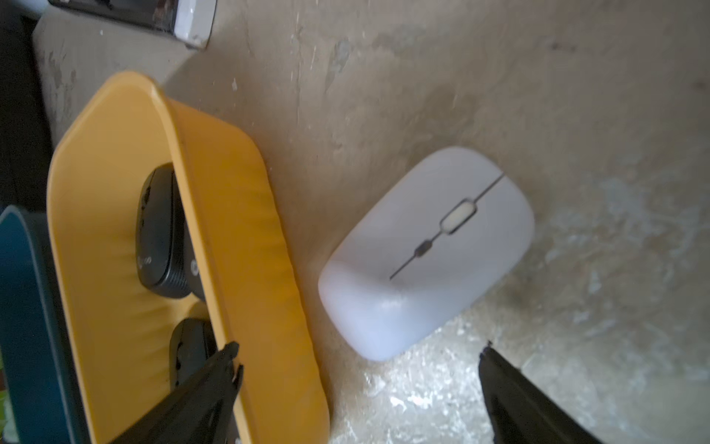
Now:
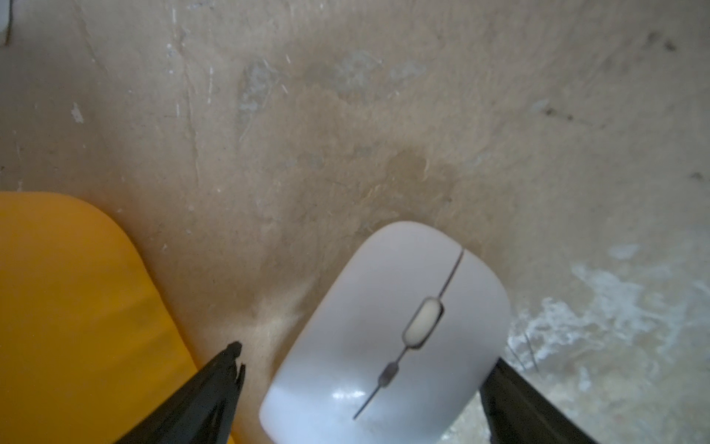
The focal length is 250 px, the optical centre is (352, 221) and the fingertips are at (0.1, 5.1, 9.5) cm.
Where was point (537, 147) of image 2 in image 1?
[545, 75]
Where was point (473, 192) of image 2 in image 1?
[491, 115]
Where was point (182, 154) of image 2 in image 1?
[290, 104]
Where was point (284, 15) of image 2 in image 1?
[363, 6]
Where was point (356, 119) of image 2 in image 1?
[405, 69]
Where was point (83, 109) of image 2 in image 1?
[238, 81]
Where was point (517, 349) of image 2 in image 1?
[529, 250]
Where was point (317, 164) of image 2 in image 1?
[375, 103]
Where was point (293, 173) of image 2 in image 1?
[359, 111]
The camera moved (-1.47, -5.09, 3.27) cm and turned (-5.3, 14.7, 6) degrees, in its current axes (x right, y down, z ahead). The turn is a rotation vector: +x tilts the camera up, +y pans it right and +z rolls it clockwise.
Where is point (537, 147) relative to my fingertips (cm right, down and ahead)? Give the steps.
In image 1: (545, 75)
Lens distortion: small, but non-square pixels can throw off triangulation
Depth ≈ 8.1 cm
Right of the camera ≈ 6.0 cm
Down from the camera ≈ -2.2 cm
From the fingertips = (right, down, depth) - fingertips = (6.0, -2.2, 8.1) - (0.1, 5.1, 9.5) = (5.9, -7.3, -1.4) cm
Would the fingertips close on that exact spot? no
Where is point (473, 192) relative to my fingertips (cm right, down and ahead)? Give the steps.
In image 1: (491, 115)
Lens distortion: small
Without the rotation = (491, 115) rotated by (5.3, -14.7, -6) degrees = (408, 88)
Parallax in y = 88 - 192 = -104 px
Pixels from centre = 88 - 221 = -133 px
Depth = (focal length · move down - pixels from centre · move ahead) / parallax = (250 · (-5.09) - (-133) · 3.27) / (-104) = (-1272.5 - (-434.91)) / (-104) = -837.59 / (-104) = 8.1 cm
Right of the camera = (x - centre x) · depth / focal length = (473 - 352) · 8.1 / 250 = 3.9 cm
Down from the camera = (y - centre y) · depth / focal length = (192 - 221) · 8.1 / 250 = -0.9 cm
From the fingertips = (right, down, depth) - fingertips = (3.9, -0.9, 8.1) - (0.1, 5.1, 9.5) = (3.8, -6.0, -1.4) cm
Would the fingertips close on that exact spot? no
